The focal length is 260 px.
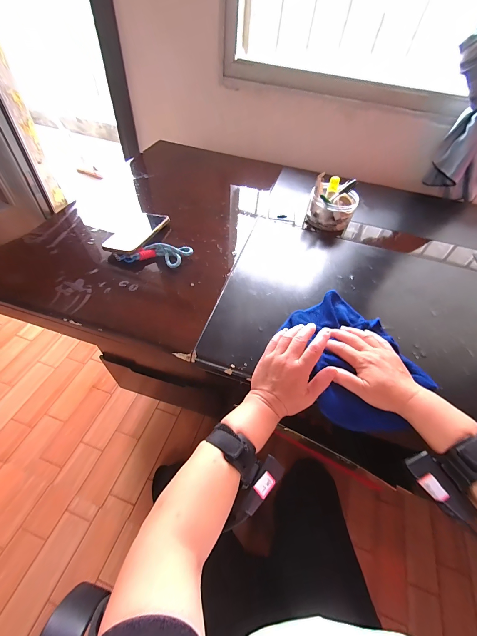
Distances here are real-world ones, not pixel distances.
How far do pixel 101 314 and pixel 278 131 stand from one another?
0.917 meters

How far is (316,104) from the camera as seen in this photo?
85.7cm

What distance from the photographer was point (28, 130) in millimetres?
1603

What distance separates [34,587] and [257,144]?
5.240 ft

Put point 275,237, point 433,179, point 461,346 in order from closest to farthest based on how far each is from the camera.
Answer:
point 461,346 → point 275,237 → point 433,179

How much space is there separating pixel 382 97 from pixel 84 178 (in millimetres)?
2208

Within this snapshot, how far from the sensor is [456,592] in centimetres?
81.5

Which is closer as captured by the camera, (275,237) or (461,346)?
(461,346)

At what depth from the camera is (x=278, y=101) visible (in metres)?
0.897

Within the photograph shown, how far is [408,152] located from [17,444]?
1749 mm

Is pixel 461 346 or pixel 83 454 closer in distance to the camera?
pixel 461 346

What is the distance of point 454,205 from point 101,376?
1450mm

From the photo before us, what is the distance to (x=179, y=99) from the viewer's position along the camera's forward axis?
100.5 cm

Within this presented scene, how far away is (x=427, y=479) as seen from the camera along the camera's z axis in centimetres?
30.7

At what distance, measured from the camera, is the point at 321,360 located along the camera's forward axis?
0.407 m

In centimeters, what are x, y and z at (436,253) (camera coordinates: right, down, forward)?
(52.3, -17.0, 69.2)

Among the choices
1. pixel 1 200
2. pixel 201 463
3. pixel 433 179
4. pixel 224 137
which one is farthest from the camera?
pixel 1 200

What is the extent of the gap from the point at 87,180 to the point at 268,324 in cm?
243.1

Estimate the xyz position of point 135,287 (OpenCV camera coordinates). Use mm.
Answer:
(-201, -60, 513)

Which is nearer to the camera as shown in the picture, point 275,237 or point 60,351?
point 275,237

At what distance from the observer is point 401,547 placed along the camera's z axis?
0.880m

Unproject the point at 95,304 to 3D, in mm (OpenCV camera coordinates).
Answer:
(-263, -24, 483)

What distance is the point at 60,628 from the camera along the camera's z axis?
0.353m
